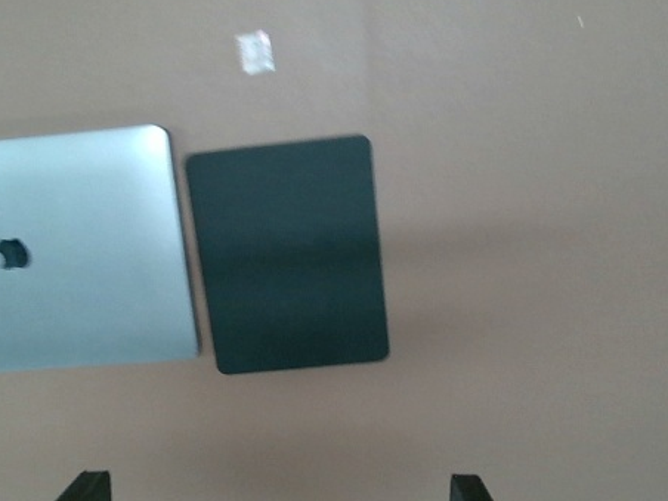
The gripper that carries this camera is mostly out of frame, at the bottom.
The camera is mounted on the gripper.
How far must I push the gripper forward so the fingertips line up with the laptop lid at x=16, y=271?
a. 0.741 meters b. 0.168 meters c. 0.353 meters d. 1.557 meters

c

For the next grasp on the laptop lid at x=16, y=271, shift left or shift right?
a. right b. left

b

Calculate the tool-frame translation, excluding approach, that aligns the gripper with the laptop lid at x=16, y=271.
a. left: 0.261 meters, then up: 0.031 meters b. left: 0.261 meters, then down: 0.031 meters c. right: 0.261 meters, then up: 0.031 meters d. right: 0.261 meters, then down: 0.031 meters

a

